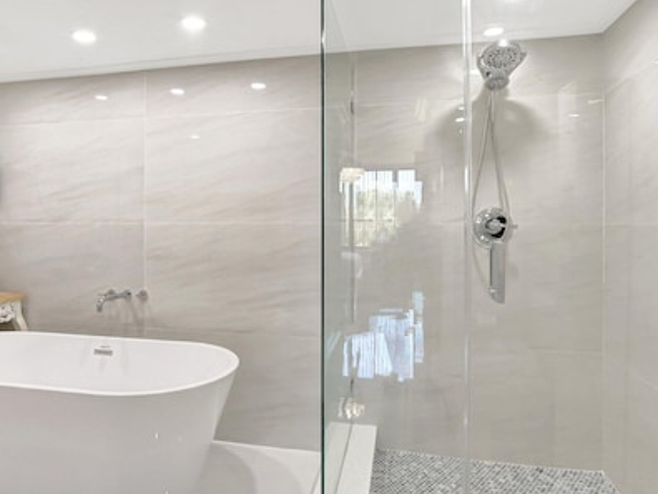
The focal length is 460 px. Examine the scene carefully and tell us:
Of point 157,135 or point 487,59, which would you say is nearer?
point 487,59

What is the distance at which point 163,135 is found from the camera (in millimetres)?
2824

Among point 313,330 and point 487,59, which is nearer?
point 487,59

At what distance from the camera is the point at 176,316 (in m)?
2.84

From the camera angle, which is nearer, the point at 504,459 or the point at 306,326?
the point at 504,459

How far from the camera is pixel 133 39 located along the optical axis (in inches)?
93.2

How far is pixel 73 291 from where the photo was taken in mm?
2952

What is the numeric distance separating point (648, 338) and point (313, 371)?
5.31 feet

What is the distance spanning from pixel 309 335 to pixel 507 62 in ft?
5.68

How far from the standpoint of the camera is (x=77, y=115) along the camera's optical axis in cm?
291

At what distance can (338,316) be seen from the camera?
1811 mm

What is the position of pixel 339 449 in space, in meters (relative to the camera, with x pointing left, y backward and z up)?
(-0.03, -1.86, -0.81)

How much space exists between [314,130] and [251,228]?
70 centimetres

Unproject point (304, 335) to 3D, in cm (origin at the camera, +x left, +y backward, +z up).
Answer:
(16, -272, -52)

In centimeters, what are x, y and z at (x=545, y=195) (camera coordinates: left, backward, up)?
(-90, -200, 22)

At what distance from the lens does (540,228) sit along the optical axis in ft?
6.60

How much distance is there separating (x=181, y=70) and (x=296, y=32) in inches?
34.7

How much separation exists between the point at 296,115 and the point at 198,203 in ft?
2.67

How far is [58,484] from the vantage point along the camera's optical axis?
1.93m

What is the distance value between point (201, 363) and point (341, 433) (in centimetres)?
104

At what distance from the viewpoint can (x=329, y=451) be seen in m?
1.72
